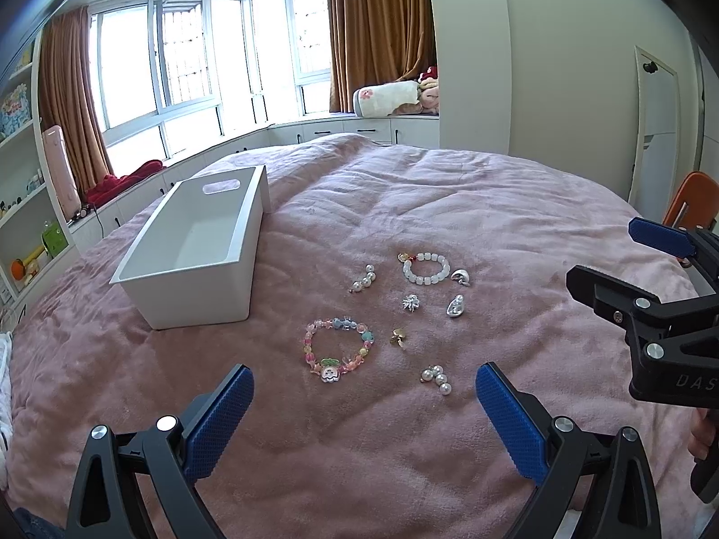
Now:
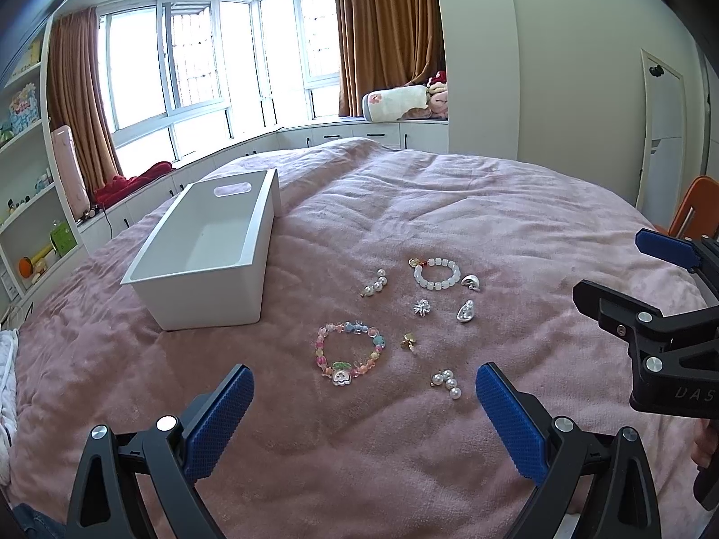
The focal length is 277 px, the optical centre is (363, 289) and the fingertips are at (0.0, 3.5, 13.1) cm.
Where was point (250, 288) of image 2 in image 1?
[238, 285]
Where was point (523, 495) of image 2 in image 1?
[516, 492]
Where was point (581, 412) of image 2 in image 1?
[574, 407]
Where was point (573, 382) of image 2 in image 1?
[565, 377]
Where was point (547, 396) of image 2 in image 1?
[539, 391]
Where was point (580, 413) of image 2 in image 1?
[573, 408]
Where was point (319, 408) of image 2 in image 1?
[309, 406]
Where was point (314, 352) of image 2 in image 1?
[302, 348]
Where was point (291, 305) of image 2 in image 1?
[280, 301]
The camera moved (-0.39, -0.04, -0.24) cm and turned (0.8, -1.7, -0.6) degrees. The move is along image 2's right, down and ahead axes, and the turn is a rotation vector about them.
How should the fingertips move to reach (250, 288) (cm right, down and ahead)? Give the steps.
Same point in image 1: (238, 285)
Lens distortion: small
Without the rotation = (238, 285) rotated by (-0.8, 1.7, 0.6) degrees = (248, 288)
Disparity in x = 248 - 250 = -2 px, too small to triangulate
Depth by eye ≈ 29.2 cm
Right of the camera ≈ -12.7 cm
Down from the camera ≈ 0.0 cm
From the fingertips = (right, down, depth) - fingertips = (-12.7, 0.0, 29.2) - (0.0, 3.5, 13.1) = (-12.7, -3.5, 16.1) cm
Is that point where the fingertips would close? no
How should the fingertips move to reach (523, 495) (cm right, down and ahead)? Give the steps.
Same point in image 1: (516, 492)
Lens distortion: too large to triangulate
Depth by eye ≈ 15.2 cm
Right of the camera ≈ 13.3 cm
Down from the camera ≈ 17.2 cm
From the fingertips = (right, down, depth) - fingertips = (13.3, 17.2, 15.2) - (0.0, 3.5, 13.1) = (13.3, 13.7, 2.1) cm
Is that point where the fingertips would close? no
